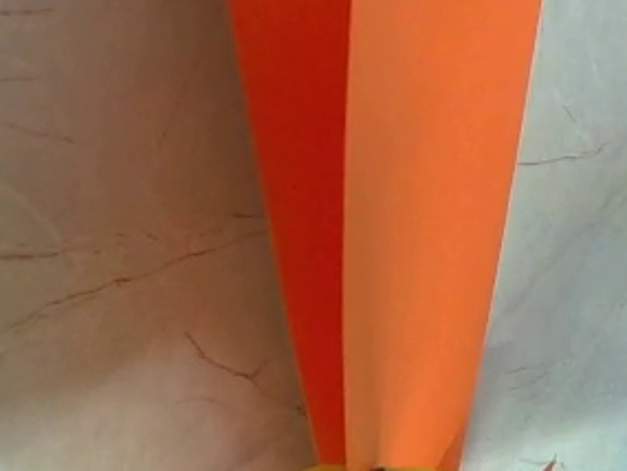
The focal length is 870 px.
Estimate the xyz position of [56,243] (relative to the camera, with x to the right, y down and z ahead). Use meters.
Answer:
(-0.028, 0.001, 0.097)

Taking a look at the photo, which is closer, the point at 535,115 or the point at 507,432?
the point at 535,115

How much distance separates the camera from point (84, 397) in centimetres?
10.7

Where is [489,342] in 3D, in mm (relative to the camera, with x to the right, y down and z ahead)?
(36, 22, 175)

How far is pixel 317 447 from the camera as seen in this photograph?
0.458 ft

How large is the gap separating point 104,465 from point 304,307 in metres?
0.033

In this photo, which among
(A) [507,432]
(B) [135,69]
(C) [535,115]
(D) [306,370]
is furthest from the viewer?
(A) [507,432]

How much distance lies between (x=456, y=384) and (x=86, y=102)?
9.5 cm

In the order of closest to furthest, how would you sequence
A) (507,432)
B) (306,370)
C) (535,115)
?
(306,370) → (535,115) → (507,432)

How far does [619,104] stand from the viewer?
0.584 feet

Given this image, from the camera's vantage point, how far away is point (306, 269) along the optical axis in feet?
0.384

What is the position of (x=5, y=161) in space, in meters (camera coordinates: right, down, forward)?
(-0.031, -0.008, 0.089)

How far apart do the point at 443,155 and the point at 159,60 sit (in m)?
0.048

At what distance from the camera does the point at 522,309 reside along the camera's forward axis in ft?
0.592

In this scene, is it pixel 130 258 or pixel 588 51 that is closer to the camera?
pixel 130 258

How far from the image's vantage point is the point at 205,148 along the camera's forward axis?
106mm

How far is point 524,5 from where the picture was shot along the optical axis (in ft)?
0.456

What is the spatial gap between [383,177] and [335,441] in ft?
0.151

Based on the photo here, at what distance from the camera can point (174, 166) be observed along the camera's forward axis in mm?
104

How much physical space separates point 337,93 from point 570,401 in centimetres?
14.1

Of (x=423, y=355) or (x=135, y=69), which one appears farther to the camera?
(x=423, y=355)

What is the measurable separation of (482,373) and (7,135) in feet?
0.387

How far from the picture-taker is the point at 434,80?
11.8cm
